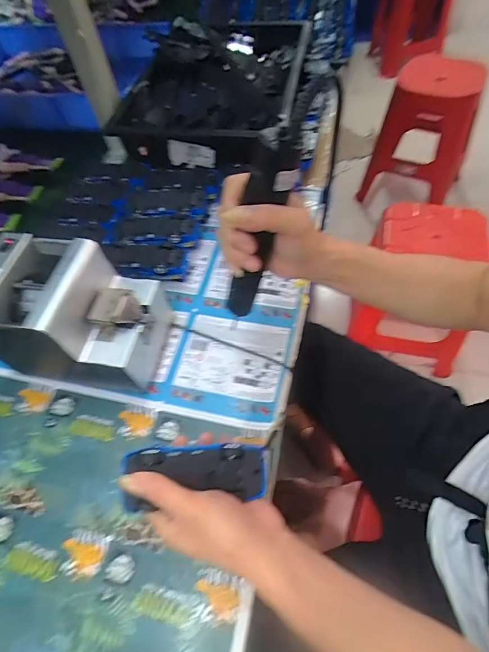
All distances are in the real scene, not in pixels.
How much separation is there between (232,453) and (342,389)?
41.5 cm

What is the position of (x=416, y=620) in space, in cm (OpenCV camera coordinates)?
(14.0, 23.9, 29.4)

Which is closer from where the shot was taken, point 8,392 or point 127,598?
point 127,598

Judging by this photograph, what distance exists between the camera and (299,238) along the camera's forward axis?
1.034ft

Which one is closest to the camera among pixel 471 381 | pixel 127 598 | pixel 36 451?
pixel 127 598

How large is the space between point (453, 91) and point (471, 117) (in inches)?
9.23

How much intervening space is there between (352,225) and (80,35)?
3.935ft

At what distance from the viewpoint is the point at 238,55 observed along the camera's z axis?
2.579ft

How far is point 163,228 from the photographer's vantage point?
563mm

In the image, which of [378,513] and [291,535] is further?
[378,513]

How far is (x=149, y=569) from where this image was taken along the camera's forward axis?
1.184ft

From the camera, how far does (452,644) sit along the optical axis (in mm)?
285

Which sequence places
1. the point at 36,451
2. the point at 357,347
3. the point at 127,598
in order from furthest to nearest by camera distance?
the point at 357,347
the point at 36,451
the point at 127,598

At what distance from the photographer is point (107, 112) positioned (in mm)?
750

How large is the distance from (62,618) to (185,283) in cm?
40.7

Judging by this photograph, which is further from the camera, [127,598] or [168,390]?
[168,390]

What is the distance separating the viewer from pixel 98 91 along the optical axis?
2.348ft

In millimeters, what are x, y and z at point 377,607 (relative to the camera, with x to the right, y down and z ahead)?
(106, 224, 289)

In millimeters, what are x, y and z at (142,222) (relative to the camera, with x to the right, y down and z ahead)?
(-162, -164, 577)

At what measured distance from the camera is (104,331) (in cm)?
41.4

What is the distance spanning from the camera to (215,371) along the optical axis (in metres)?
0.468

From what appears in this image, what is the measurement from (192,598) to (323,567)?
0.453 feet

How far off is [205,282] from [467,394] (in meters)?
1.069
